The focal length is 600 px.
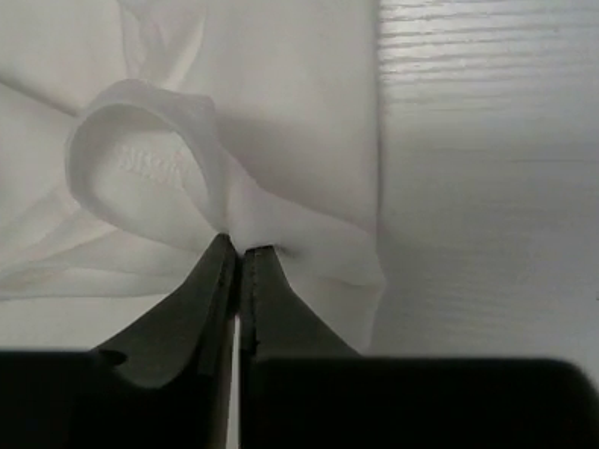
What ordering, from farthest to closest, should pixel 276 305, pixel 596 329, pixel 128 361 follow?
pixel 596 329, pixel 276 305, pixel 128 361

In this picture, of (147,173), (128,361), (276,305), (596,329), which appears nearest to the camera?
(128,361)

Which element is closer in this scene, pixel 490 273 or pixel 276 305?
pixel 276 305

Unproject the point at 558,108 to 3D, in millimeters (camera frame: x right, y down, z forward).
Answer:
(85, -38, 196)

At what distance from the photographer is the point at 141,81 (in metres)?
0.202

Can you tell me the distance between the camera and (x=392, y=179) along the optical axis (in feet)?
0.683

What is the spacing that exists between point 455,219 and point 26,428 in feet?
0.622

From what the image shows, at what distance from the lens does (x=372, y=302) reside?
0.697 ft

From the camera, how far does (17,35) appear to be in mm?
217

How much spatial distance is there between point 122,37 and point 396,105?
101 mm

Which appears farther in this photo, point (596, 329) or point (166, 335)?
point (596, 329)

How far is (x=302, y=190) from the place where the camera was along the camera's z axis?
200mm

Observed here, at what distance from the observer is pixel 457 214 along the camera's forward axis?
0.680ft

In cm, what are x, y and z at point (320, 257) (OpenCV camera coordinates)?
(0.6, 1.0, 18.8)

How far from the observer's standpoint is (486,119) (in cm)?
20.0

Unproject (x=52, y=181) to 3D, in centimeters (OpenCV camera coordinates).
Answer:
(-8.8, -1.5, 20.6)

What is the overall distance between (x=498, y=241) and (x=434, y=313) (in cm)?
3.3

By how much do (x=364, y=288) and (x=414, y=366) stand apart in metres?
0.176

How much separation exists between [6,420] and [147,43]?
7.53 inches

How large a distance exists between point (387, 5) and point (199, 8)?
0.210ft

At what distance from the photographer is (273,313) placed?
3.75 inches

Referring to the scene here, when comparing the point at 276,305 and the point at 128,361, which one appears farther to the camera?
the point at 276,305

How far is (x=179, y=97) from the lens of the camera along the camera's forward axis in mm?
186
